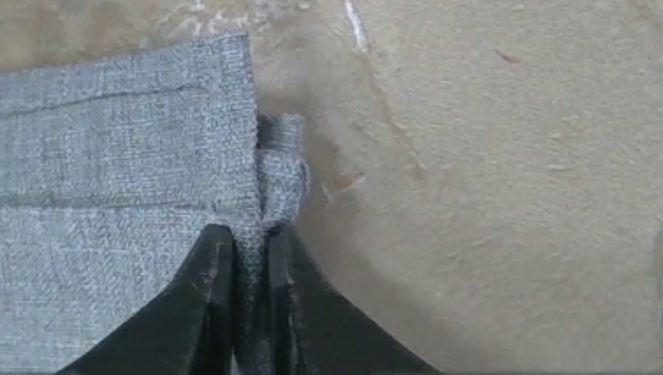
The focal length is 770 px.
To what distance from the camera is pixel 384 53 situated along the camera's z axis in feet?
0.569

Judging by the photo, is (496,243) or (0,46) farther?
(0,46)

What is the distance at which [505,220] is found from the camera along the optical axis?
0.166 meters

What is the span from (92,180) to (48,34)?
0.136ft

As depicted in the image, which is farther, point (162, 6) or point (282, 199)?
point (162, 6)

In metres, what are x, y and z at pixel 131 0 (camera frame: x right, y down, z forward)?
(-0.050, -0.046, 0.185)

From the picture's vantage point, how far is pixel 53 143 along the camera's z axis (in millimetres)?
181

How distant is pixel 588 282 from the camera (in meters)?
0.163

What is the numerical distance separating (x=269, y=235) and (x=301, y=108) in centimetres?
4.6

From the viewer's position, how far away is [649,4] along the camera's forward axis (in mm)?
165

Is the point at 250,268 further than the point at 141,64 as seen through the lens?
No

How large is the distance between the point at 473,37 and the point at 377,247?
0.051 meters

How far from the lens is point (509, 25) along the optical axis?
0.170 meters

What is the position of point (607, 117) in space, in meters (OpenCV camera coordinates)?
(0.057, -0.015, 0.165)

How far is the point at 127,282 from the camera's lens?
17.4 centimetres

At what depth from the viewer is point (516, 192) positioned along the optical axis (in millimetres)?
166

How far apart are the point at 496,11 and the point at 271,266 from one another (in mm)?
86

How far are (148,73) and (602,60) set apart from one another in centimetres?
10.1

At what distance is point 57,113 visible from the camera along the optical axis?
18.1 cm

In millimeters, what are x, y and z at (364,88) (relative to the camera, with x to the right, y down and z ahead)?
(7, -22, 173)
